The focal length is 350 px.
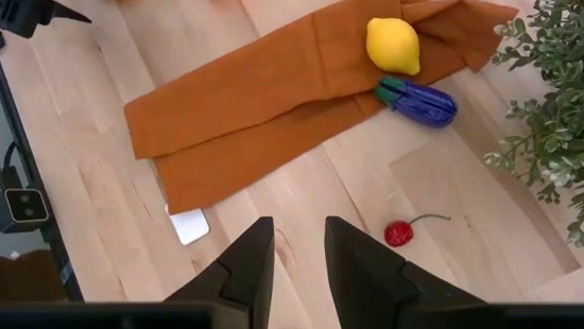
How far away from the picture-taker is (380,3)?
1.101 ft

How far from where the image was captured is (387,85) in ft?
1.067

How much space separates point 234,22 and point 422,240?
30.7 cm

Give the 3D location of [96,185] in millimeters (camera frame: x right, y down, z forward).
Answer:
(-238, 25, 402)

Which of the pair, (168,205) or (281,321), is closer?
(281,321)

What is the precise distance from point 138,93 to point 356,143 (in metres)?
0.264

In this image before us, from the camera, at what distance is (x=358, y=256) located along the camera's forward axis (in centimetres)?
7.9

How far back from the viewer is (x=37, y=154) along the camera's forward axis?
0.426 meters

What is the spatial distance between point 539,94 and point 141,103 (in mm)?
400

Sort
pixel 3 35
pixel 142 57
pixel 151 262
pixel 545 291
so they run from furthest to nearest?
pixel 3 35 → pixel 142 57 → pixel 151 262 → pixel 545 291

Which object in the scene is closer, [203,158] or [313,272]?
[313,272]

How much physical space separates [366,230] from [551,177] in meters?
0.172

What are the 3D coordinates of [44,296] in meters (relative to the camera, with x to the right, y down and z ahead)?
(-0.297, 0.158, 0.386)

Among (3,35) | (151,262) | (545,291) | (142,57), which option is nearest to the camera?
(545,291)

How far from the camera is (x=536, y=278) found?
30.7 cm

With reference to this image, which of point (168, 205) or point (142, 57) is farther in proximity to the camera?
point (142, 57)

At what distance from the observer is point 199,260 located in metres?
0.364

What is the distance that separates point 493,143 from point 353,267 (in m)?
0.302

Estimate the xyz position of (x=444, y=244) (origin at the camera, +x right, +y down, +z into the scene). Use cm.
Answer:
(14.1, 7.4, 32.4)

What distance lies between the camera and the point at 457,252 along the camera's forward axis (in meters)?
0.321

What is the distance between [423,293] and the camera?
0.205 ft

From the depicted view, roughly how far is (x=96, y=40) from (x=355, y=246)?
47.3cm

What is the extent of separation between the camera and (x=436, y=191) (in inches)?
13.01
